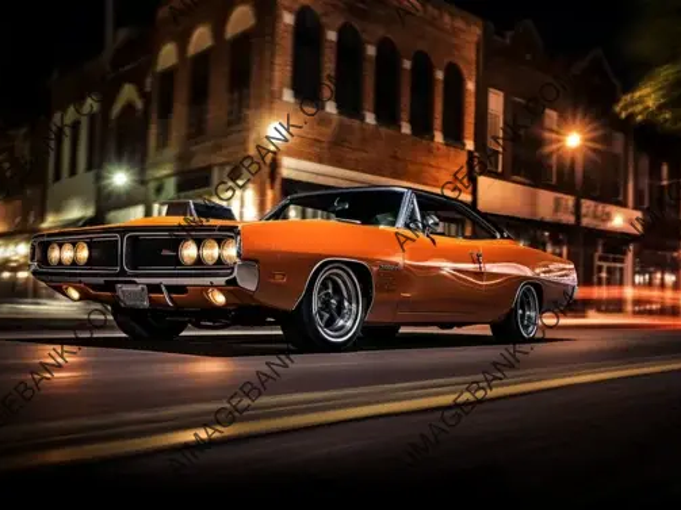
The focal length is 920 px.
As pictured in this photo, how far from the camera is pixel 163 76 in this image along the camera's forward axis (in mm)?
27366

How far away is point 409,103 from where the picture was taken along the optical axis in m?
26.9

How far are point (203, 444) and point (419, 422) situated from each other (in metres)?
1.16

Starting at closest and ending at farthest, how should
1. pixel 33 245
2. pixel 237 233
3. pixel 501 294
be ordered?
pixel 237 233 → pixel 33 245 → pixel 501 294

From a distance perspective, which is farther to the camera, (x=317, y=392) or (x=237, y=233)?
(x=237, y=233)

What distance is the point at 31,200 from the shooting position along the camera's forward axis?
111ft

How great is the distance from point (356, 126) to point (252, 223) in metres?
18.2

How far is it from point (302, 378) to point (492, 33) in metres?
25.9

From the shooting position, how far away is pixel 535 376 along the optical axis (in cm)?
653

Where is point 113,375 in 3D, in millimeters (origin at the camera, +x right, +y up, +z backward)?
(-1496, -792, -6058)

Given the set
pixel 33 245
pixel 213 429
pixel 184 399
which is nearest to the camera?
pixel 213 429

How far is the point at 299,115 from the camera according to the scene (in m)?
23.5

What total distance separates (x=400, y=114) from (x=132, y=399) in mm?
22359

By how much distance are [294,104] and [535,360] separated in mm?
16332

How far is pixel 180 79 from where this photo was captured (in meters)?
26.3

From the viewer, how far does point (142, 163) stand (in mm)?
27593

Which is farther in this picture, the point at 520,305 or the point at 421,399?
the point at 520,305

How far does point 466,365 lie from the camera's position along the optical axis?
7.27 m

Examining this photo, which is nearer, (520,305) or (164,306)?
(164,306)

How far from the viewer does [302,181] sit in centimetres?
2360

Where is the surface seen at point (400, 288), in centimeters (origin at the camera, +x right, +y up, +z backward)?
(54, -31, -838)

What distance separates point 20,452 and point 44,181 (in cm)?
3123

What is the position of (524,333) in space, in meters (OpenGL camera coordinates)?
(2.10, -0.90, -10.58)
